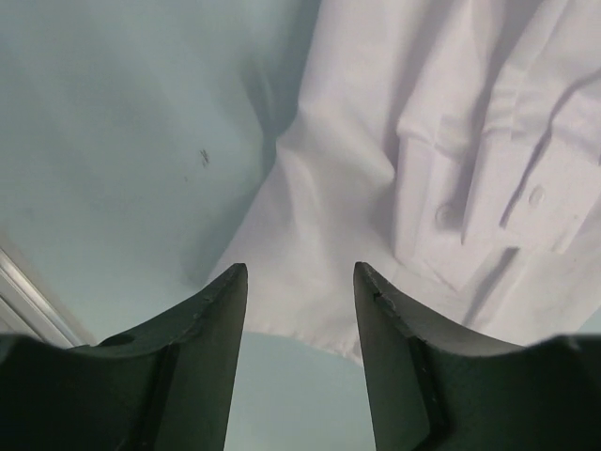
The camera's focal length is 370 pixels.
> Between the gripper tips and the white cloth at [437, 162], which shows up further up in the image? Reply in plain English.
The white cloth at [437, 162] is further up in the image.
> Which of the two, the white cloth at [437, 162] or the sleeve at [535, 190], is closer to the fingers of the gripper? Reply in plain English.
The white cloth is the closer one.
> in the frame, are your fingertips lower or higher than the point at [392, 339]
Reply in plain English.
In the frame, the fingertips appear higher than the point at [392, 339].
